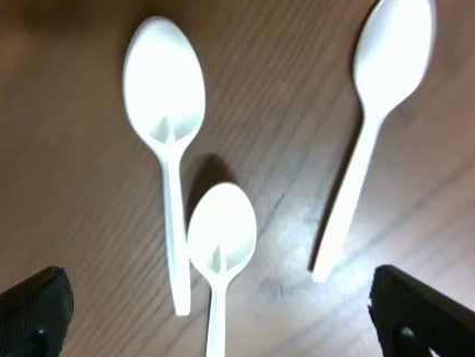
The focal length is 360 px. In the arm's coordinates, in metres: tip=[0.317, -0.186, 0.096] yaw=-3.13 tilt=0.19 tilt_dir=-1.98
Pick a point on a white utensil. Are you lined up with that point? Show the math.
White utensil: pixel (223, 220)
Where the gripper would land: (200, 180)
Error right in the image ≈ 0.012 m
Error up in the image ≈ -0.020 m
Image right, in the arm's axes = (cos(yaw), sin(yaw)) = (cos(-3.13), sin(-3.13)) = (-1.000, -0.012)
Image up, in the arm's axes = (-sin(yaw), cos(yaw)) = (0.012, -1.000)
Move = error right × image right + error up × image up = 0.012 × (-1.000, -0.012) + (-0.020) × (0.012, -1.000) = (-0.012, 0.020) m
Goal = tip + move = (0.317, -0.186) + (-0.012, 0.020) = (0.305, -0.166) m
Distance to move = √((-0.012)² + 0.020²) = 0.023 m
Lined up (within 0.02 m)? 0.023 ≥ 0.02, so no
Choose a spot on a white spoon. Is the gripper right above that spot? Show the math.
White spoon: pixel (396, 45)
Where the gripper would land: (200, 180)
Error right in the image ≈ 0.096 m
Error up in the image ≈ 0.071 m
Image right, in the arm's axes = (cos(yaw), sin(yaw)) = (cos(-3.13), sin(-3.13)) = (-1.000, -0.012)
Image up, in the arm's axes = (-sin(yaw), cos(yaw)) = (0.012, -1.000)
Move = error right × image right + error up × image up = 0.096 × (-1.000, -0.012) + 0.071 × (0.012, -1.000) = (-0.095, -0.072) m
Goal = tip + move = (0.317, -0.186) + (-0.095, -0.072) = (0.222, -0.258) m
Distance to move = √((-0.095)² + (-0.072)²) = 0.119 m
Lined up (within 0.02 m)? 0.119 ≥ 0.02, so no
